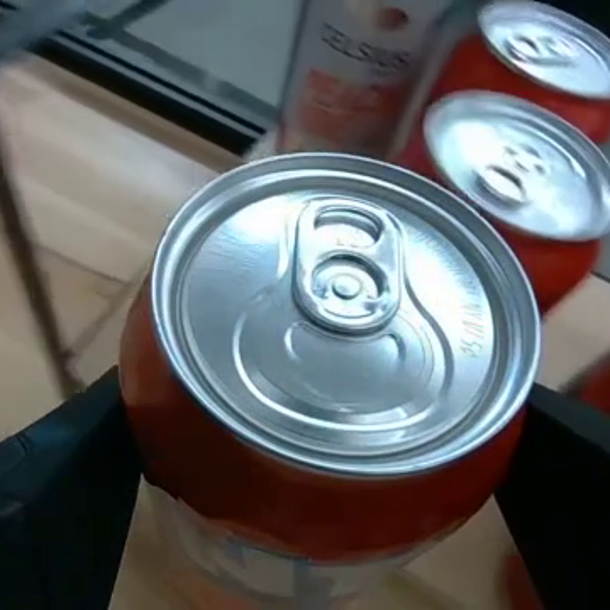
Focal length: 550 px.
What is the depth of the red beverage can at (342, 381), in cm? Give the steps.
True span ≈ 5.6 cm
Edges: (122, 381), (531, 381)
Span in pixels = 531 − 122 = 409 px
Distance from the camera = focal length × true span ÷ span in pixels = 550 × 5.6 ÷ 409 = 7.5 cm
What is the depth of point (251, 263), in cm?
7.9
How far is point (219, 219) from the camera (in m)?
0.083
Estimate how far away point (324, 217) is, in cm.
8.4
